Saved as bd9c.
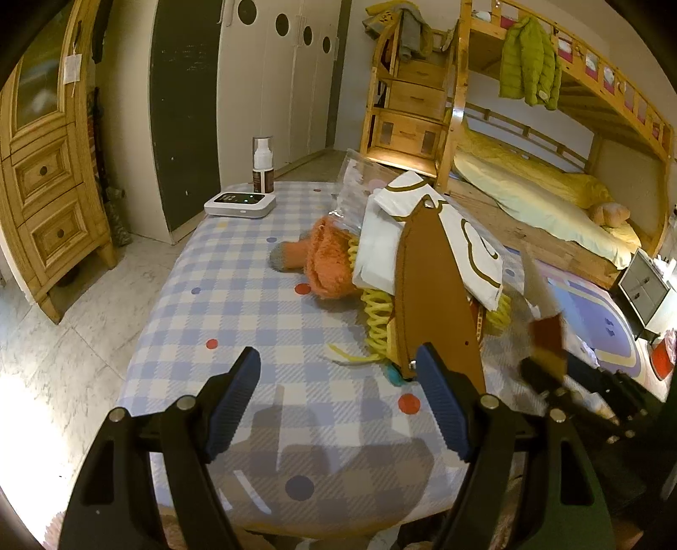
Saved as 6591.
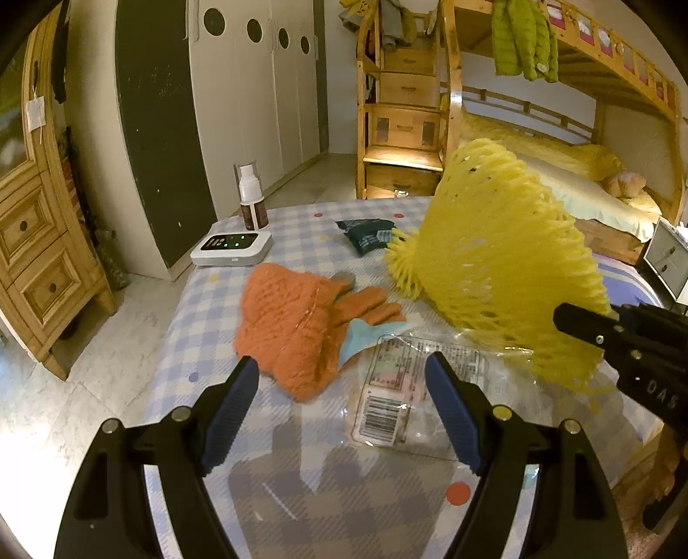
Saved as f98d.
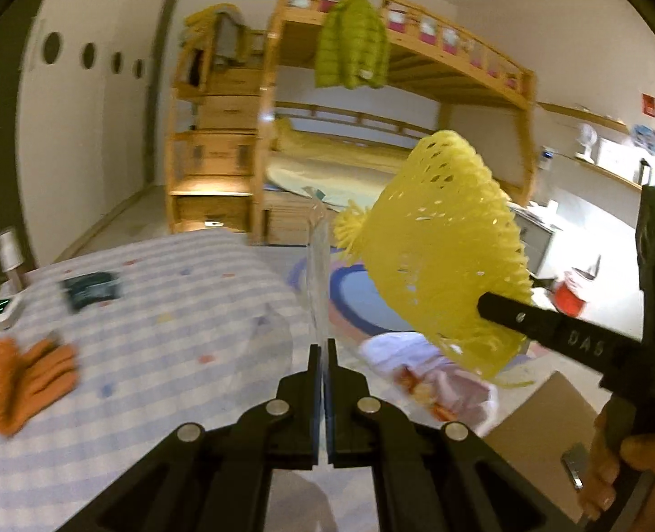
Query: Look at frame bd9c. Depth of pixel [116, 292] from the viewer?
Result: approximately 726 mm
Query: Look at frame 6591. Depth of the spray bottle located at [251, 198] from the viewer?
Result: approximately 319 mm
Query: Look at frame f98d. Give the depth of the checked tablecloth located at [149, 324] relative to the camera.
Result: approximately 229 mm
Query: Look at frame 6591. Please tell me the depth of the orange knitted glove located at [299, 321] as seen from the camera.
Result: approximately 157 mm
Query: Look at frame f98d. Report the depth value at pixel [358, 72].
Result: approximately 1103 mm
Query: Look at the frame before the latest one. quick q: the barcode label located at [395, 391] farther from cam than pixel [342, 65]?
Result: no
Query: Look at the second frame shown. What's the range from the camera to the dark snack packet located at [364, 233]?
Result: approximately 295 mm
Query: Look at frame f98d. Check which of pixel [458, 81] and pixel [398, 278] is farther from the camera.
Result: pixel [458, 81]
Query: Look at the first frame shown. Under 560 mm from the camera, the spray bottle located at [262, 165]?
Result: yes
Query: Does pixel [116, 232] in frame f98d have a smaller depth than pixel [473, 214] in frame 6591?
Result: no
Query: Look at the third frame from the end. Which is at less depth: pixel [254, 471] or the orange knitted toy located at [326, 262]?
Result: pixel [254, 471]
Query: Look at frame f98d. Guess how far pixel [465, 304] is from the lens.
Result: approximately 172 mm
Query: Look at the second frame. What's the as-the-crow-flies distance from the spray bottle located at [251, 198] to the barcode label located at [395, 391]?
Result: approximately 280 mm
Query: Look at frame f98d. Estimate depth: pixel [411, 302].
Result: approximately 208 mm
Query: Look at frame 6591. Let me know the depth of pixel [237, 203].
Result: approximately 1319 mm
